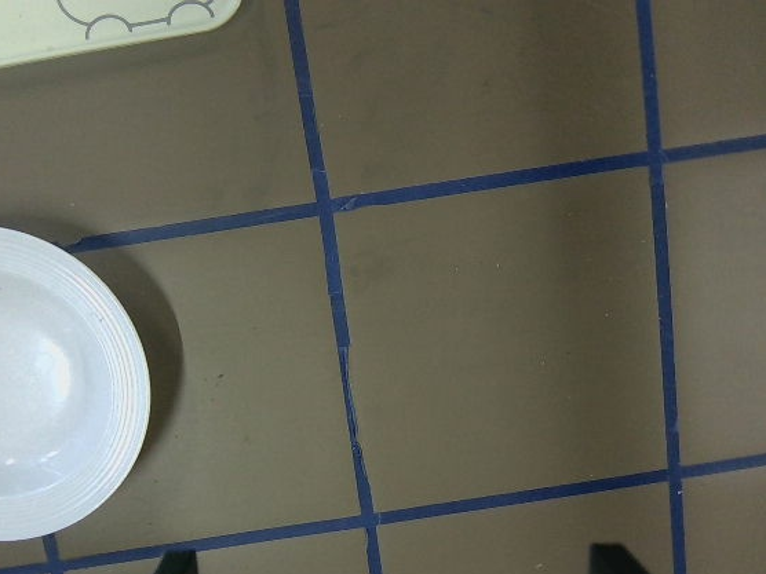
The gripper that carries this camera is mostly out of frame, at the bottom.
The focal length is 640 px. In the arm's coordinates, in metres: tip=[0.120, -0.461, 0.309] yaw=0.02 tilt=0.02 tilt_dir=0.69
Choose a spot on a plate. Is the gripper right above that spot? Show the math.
Plate: pixel (25, 375)
Going straight down, the gripper lands at: (351, 366)
Error right in the image ≈ -0.239 m
Error up in the image ≈ 0.000 m
Image right, in the arm's axes = (cos(yaw), sin(yaw)) = (cos(0.02), sin(0.02)) = (1.000, 0.020)
Image up, in the arm's axes = (-sin(yaw), cos(yaw)) = (-0.020, 1.000)
Move = error right × image right + error up × image up = -0.239 × (1.000, 0.020) + 0.000 × (-0.020, 1.000) = (-0.239, -0.005) m
New position = tip + move = (0.120, -0.461) + (-0.239, -0.005) = (-0.119, -0.466) m
Length of the move = √((-0.239)² + (-0.005)²) = 0.239 m
Lined up (within 0.02 m)? 0.239 ≥ 0.02, so no
